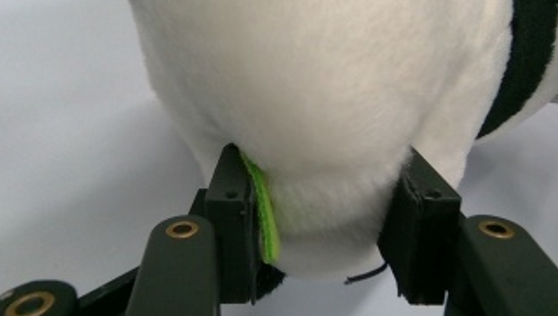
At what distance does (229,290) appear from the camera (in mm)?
81

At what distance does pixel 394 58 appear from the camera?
3.58 inches

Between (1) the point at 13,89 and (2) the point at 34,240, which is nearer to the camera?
(2) the point at 34,240

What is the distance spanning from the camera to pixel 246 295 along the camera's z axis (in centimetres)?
8.1

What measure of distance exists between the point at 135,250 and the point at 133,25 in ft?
0.385

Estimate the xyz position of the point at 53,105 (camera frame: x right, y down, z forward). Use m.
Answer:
(-0.092, -0.021, 0.154)

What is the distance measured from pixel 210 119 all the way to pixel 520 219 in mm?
224

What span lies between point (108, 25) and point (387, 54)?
153 millimetres

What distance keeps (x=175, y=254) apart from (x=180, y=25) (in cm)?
4.8

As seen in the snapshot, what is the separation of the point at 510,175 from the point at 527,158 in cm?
3.5

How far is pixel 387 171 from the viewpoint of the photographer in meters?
0.086

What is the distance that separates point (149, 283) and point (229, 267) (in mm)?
24

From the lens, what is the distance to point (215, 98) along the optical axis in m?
0.082

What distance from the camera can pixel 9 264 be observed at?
121 mm

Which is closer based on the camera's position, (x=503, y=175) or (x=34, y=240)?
(x=34, y=240)

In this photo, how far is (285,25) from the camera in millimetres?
82

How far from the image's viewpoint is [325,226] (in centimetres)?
9.0

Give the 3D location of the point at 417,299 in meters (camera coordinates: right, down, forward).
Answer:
(0.030, 0.030, 0.081)

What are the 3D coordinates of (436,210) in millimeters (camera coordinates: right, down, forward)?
(31, 10, 74)

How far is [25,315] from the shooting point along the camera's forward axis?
54mm

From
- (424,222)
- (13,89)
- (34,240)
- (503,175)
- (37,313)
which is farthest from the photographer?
(503,175)

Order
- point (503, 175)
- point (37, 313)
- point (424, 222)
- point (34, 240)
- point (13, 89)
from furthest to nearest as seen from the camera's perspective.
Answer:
point (503, 175) → point (13, 89) → point (34, 240) → point (424, 222) → point (37, 313)

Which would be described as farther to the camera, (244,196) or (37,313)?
(244,196)
